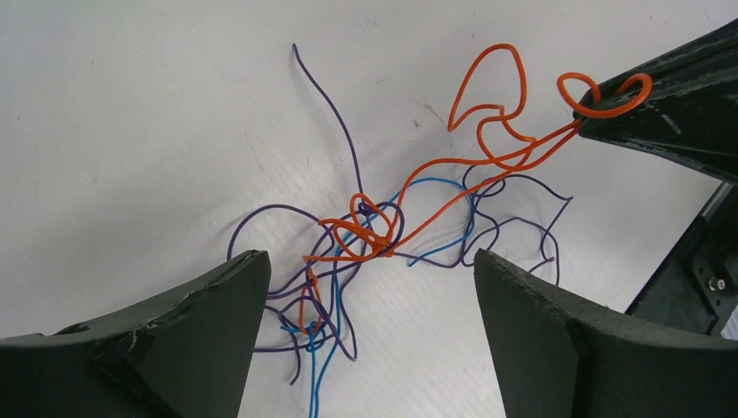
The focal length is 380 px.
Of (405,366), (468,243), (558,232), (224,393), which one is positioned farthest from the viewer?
(558,232)

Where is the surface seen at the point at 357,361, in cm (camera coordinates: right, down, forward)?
(-1.0, 9.0, 22.7)

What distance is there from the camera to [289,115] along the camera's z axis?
22.0cm

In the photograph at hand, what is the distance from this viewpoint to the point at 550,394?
86 millimetres

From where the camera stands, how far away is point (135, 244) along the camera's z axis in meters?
0.188

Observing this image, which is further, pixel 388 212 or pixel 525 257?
pixel 525 257

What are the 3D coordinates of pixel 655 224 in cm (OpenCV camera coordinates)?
(25.6, 1.1, 33.9)

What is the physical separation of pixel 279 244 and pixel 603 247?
0.865 ft

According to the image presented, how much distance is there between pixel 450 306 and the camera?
0.254 m

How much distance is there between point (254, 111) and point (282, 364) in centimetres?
14.3

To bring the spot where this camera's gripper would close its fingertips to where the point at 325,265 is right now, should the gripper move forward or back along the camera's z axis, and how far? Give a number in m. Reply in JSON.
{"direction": "forward", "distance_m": 0.074}

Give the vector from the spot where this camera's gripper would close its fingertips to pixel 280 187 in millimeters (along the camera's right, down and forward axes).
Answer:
(-52, -32, 67)

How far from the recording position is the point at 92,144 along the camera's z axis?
0.183m

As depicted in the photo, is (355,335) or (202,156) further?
(355,335)

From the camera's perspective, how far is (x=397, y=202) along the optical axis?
0.243 m

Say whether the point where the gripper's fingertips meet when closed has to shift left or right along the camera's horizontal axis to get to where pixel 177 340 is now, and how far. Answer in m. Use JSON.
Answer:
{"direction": "left", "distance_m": 0.041}

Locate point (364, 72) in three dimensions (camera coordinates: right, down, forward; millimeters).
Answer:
(-6, -88, 239)

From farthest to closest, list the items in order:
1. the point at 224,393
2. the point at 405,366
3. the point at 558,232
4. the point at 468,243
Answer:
1. the point at 558,232
2. the point at 468,243
3. the point at 405,366
4. the point at 224,393

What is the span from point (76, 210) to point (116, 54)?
3.17 inches

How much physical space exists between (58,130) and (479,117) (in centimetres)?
24.6

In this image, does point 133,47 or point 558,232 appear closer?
point 133,47

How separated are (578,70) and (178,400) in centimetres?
35.1

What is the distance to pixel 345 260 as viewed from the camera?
22.4 cm

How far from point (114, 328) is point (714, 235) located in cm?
48.4

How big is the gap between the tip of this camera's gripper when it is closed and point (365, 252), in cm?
8.4

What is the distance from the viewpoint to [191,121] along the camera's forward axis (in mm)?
201

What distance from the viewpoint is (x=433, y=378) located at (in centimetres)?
24.6
